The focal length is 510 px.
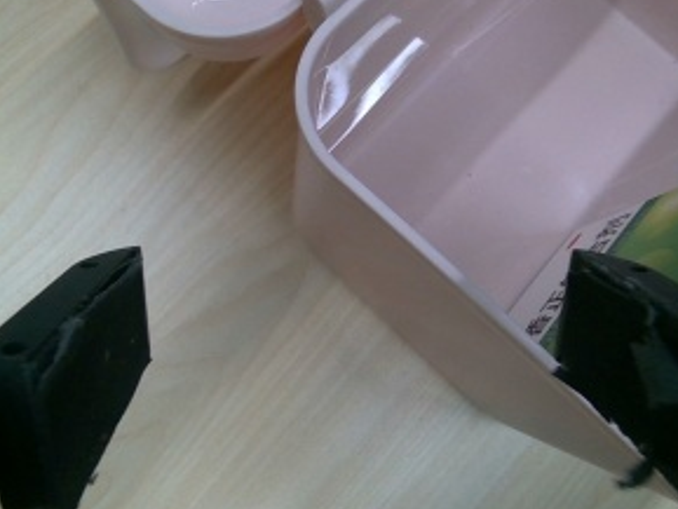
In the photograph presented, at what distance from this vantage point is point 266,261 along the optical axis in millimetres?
236

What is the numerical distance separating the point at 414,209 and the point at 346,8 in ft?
0.451

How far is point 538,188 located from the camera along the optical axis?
0.842ft

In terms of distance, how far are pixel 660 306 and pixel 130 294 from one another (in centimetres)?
8.2

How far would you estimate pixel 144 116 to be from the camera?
23.9 centimetres

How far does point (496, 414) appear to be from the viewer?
0.720 feet

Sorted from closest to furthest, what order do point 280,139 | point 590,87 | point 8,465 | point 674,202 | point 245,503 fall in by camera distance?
point 8,465, point 674,202, point 245,503, point 280,139, point 590,87

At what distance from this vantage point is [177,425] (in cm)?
22.0

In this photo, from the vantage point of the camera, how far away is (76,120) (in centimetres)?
23.4

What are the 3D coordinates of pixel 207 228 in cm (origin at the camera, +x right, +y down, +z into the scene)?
(-6.2, -1.2, 23.4)

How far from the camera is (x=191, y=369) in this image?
0.224 m

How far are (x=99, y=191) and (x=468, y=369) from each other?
0.586ft

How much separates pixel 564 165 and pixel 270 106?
0.488ft

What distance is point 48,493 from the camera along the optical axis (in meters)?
0.063

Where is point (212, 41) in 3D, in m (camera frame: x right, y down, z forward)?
(-0.033, -0.056, 0.130)

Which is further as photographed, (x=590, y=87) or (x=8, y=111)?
(x=590, y=87)

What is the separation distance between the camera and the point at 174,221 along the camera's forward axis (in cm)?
23.3

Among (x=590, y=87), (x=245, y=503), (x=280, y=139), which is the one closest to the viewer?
(x=245, y=503)

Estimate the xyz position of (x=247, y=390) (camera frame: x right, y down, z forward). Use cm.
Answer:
(-4.1, 6.1, 22.6)

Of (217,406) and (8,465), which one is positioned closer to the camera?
(8,465)

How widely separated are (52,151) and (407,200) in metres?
0.170

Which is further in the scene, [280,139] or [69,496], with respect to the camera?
[280,139]

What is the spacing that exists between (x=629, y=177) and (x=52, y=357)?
10.90 inches
